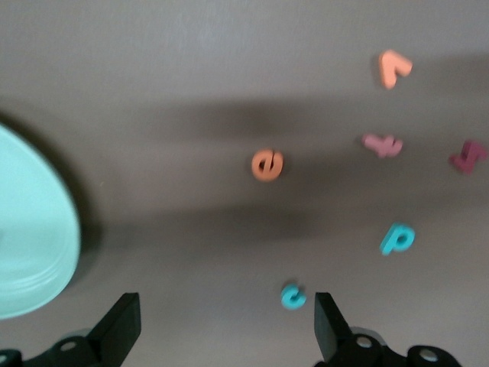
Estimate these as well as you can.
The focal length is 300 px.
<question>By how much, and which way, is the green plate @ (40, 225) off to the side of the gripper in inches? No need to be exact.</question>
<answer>left 7</answer>
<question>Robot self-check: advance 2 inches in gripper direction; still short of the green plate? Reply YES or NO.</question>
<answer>YES</answer>
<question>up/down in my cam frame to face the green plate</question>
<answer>up</answer>
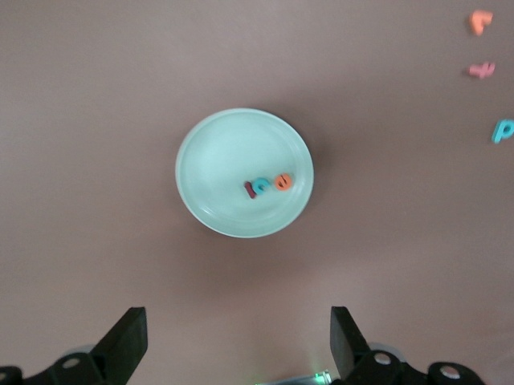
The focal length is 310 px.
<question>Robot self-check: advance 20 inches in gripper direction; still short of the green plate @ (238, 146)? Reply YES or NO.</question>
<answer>NO</answer>
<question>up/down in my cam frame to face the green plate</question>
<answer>up</answer>
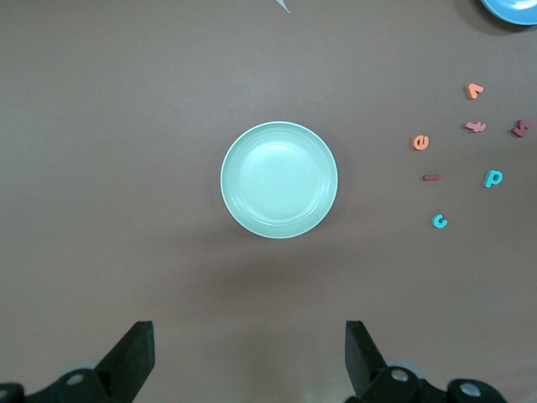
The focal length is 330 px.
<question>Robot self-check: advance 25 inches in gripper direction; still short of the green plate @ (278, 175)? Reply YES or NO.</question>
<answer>NO</answer>
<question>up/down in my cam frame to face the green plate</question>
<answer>up</answer>
